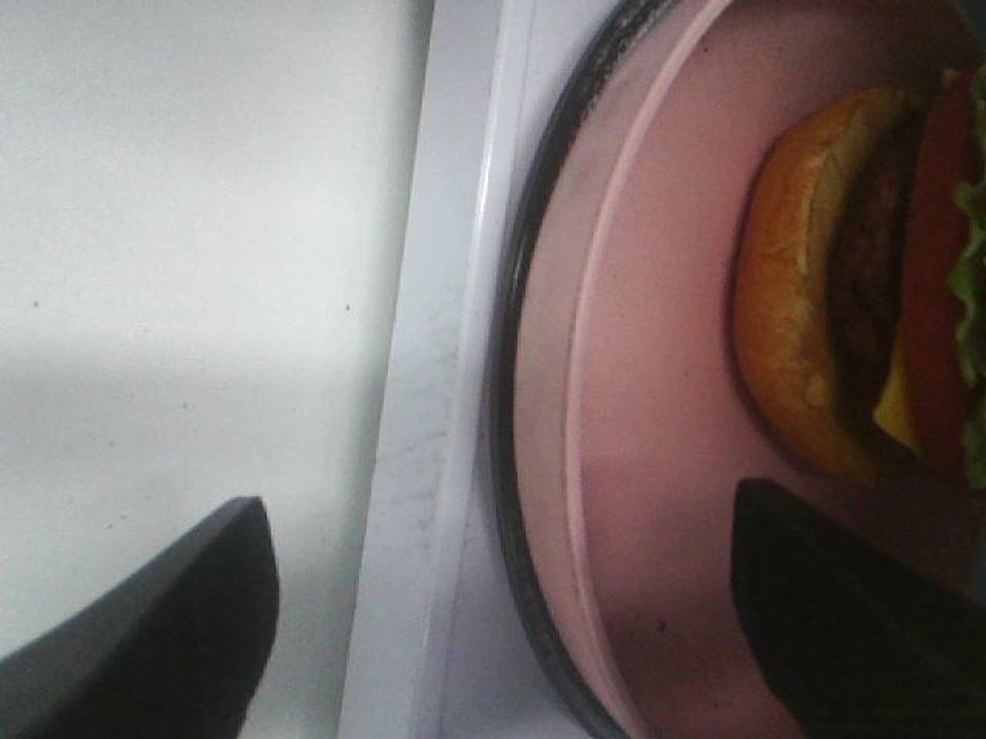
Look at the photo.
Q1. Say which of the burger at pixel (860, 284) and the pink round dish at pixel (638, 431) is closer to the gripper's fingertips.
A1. The pink round dish.

